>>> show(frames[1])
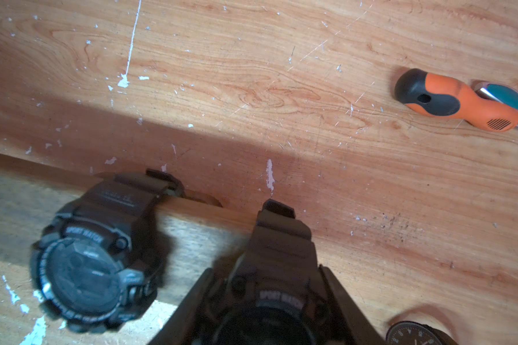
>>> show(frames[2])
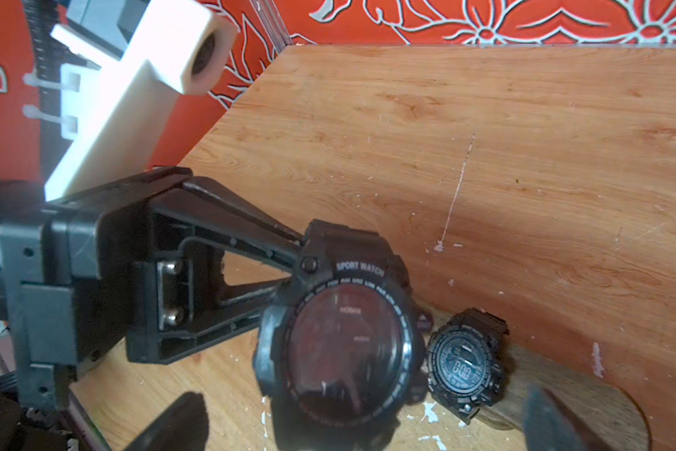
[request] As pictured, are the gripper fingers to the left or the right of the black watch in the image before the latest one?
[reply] Right.
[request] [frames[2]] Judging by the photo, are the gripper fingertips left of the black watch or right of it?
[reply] Left.
